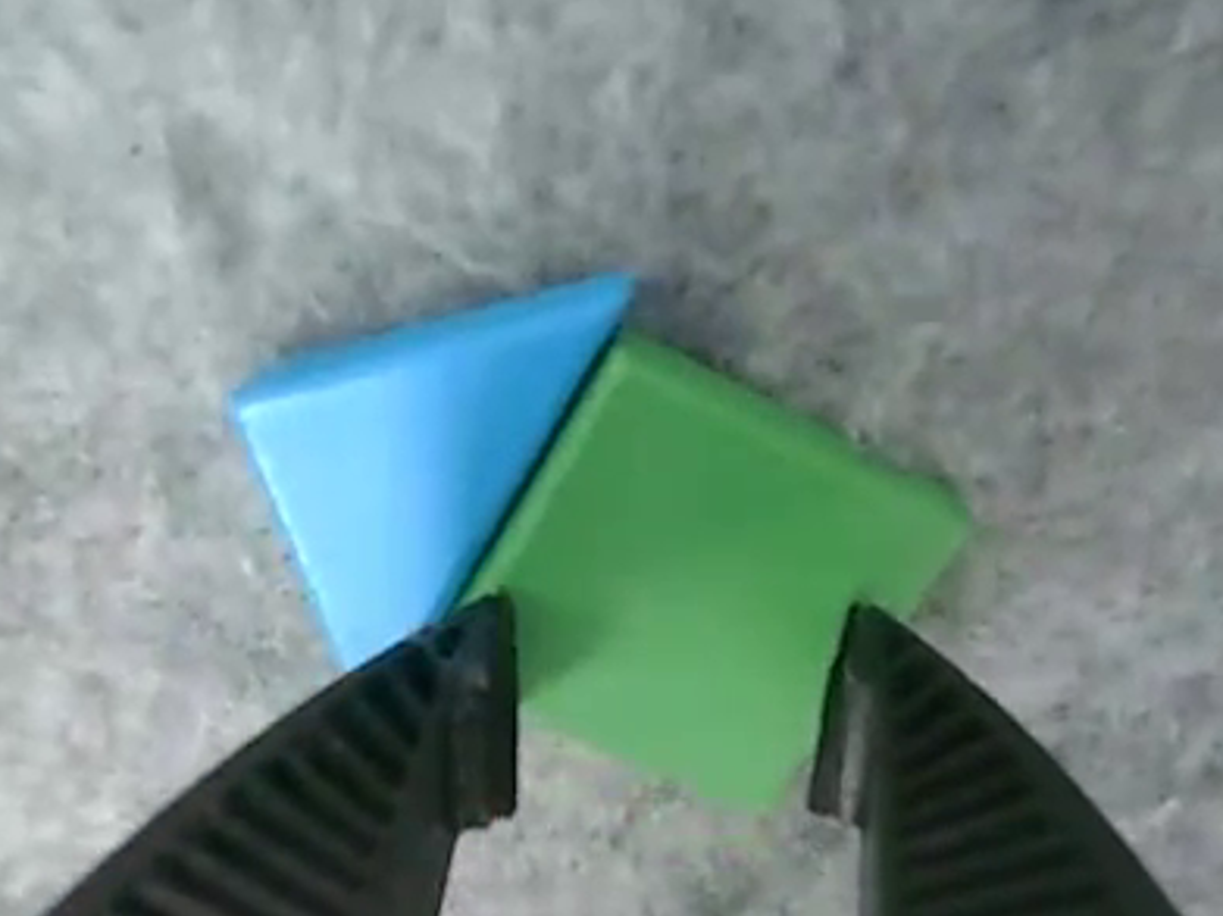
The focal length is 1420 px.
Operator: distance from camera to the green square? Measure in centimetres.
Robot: 11.7 centimetres
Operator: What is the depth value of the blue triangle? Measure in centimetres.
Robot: 11.5 centimetres
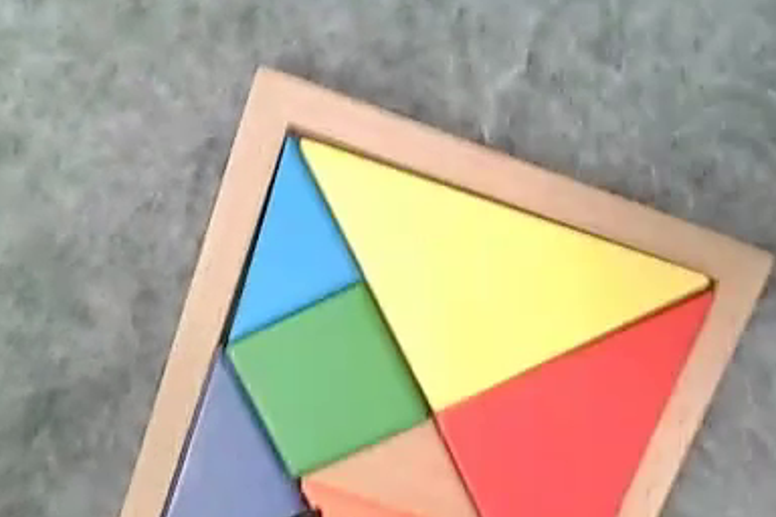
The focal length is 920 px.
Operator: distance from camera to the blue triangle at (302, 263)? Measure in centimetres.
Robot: 21.8 centimetres
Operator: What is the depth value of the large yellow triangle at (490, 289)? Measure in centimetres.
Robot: 21.2 centimetres
